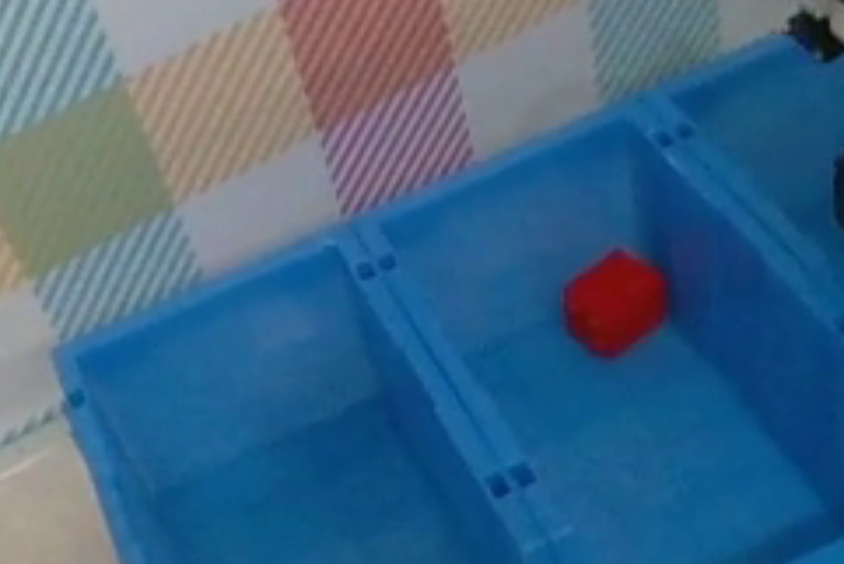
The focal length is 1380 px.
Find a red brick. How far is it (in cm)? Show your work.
Pixel: (611, 299)
Edge pixels: (573, 334), (661, 271)
Size in the image = √((661 - 573)² + (334 - 271)²) = 108 px
Actual size ≈ 5.3 cm
Distance = focal length × actual size / size in the image = 1380 × 5.3 / 108 = 67.7 cm
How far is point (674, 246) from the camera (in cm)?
65.9
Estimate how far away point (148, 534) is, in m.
0.599
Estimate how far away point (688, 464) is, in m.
0.643
